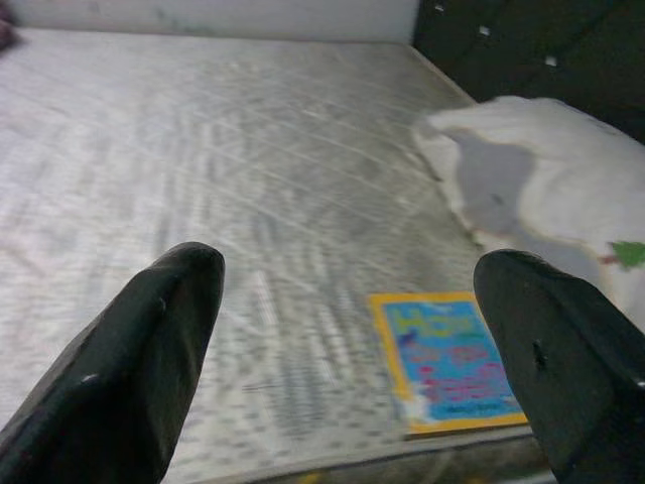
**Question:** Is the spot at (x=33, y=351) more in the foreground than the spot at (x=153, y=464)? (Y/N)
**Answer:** N.

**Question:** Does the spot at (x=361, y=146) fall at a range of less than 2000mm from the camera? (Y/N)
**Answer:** Y.

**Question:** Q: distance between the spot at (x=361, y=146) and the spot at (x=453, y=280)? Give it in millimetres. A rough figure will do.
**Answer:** Around 392mm.

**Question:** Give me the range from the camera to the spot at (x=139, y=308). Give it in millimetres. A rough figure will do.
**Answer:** Around 67mm.

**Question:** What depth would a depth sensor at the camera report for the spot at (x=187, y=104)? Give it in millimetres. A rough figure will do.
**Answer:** Around 938mm.

